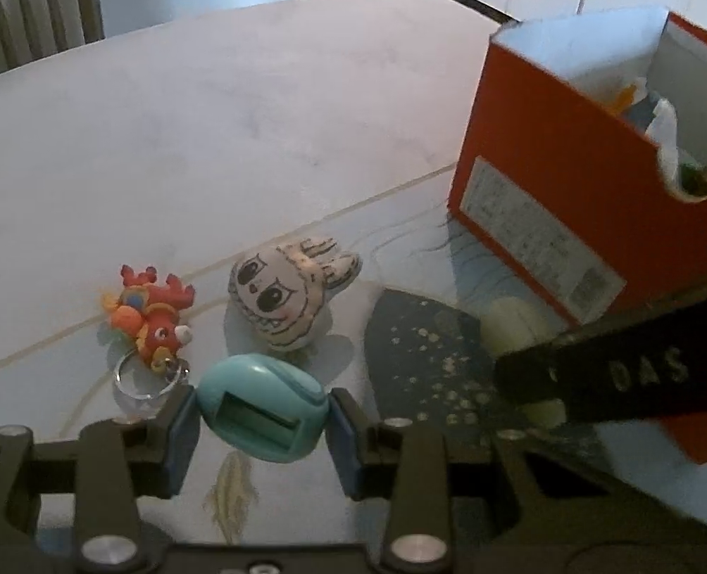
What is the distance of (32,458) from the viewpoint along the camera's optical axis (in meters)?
0.076

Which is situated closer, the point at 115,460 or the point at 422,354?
the point at 115,460

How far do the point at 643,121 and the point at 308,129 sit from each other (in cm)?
22.2

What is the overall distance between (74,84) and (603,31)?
0.374 m

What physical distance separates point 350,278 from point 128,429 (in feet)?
0.436

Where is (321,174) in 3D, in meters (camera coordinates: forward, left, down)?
(0.286, 0.017, -0.063)

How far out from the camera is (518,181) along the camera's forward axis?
0.230 metres

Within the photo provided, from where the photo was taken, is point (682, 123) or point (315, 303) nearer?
point (315, 303)

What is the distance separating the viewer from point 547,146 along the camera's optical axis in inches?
8.17

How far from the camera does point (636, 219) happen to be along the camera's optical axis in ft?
0.615

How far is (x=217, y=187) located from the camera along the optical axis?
27.0 centimetres

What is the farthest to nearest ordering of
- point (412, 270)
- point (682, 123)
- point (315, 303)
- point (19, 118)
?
1. point (682, 123)
2. point (19, 118)
3. point (412, 270)
4. point (315, 303)

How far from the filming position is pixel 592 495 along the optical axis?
0.250 ft

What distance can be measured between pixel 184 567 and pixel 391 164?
0.890 feet

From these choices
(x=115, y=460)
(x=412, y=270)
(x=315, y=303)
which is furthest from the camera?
(x=412, y=270)

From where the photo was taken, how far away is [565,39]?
248 mm

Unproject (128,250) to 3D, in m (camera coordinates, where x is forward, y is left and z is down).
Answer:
(0.237, 0.110, -0.018)

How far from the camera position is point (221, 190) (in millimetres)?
269

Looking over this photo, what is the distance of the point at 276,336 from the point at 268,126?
16.6 centimetres

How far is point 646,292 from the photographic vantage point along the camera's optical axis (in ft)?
0.646

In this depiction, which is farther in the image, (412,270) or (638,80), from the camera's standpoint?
(638,80)

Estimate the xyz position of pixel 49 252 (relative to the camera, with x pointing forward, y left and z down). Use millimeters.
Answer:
(228, 152, -16)

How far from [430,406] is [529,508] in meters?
0.138
